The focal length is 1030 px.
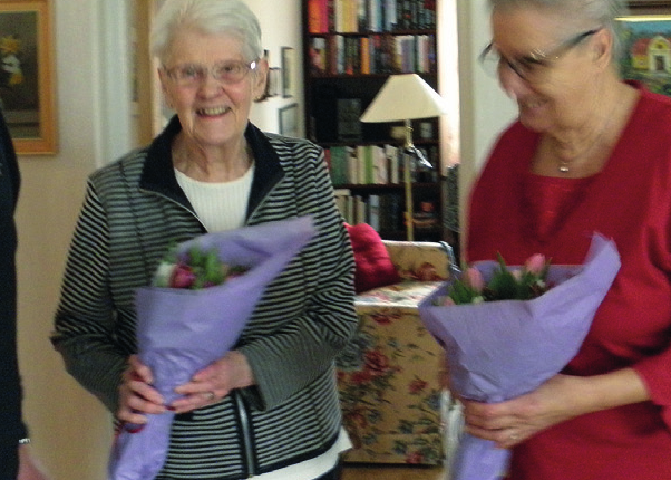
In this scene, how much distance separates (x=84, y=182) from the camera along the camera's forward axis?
280 centimetres

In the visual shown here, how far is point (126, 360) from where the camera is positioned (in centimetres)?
190

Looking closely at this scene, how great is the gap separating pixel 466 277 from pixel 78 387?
5.45ft

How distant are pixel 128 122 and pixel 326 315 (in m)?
1.18

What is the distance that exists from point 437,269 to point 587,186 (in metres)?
3.97

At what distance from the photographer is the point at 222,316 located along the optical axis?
5.18 feet

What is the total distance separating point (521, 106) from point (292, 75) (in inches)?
248

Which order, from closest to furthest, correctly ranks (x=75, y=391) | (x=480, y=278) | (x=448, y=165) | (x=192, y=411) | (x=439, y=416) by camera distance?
(x=480, y=278), (x=192, y=411), (x=75, y=391), (x=439, y=416), (x=448, y=165)

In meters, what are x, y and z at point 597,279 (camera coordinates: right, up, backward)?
(0.35, -0.05, -1.40)

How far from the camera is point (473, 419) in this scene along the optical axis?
1.54 m

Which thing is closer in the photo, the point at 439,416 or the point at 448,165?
the point at 439,416

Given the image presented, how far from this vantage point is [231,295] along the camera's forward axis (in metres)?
1.56

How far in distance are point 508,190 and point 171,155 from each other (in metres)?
0.65

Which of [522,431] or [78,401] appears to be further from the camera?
[78,401]

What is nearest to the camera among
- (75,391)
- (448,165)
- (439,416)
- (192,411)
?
(192,411)

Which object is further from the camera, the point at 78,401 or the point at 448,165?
the point at 448,165

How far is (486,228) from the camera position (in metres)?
1.74

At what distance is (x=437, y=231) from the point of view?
26.8 ft

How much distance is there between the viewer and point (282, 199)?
1952 mm

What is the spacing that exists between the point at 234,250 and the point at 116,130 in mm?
1313

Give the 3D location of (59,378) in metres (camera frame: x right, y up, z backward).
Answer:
(-0.77, -0.38, -2.85)

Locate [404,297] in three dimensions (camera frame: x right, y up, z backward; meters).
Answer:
(0.32, -0.27, -4.92)

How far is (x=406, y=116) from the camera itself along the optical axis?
282 inches
